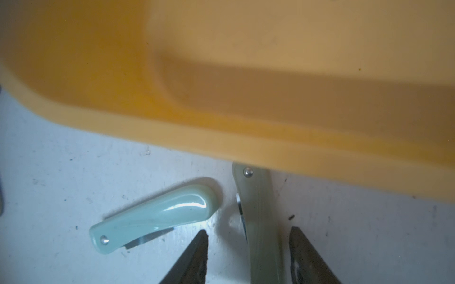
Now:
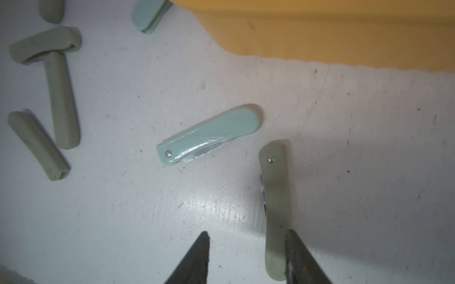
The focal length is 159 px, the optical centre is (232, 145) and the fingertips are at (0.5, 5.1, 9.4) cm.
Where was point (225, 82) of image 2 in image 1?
[174, 148]
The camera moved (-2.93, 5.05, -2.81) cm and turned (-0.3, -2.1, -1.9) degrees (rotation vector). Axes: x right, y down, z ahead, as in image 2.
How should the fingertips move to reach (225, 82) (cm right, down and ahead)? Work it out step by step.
In image 1: (174, 148)
Lens distortion: small
Corrected for the turn = (174, 148) rotated by (0.3, 2.1, 1.9) degrees = (180, 145)
Shift in y = 145 - 82 = 63 px
Pixels from centre = 145 - 145 = 0 px
Depth = (focal length * move down - pixels from centre * move ahead) / shift = (159 * 5.05 - 0 * (-2.81)) / 63 = (802.95 - 0) / 63 = 802.95 / 63 = 12.7 cm
Right of the camera ~ -0.5 cm
Down from the camera ~ -4.7 cm
From the fingertips = (right, down, depth) - fingertips = (-0.5, -4.7, 12.7) - (0.5, 5.1, 9.4) = (-1.0, -9.8, 3.3) cm
Between the fingers? no
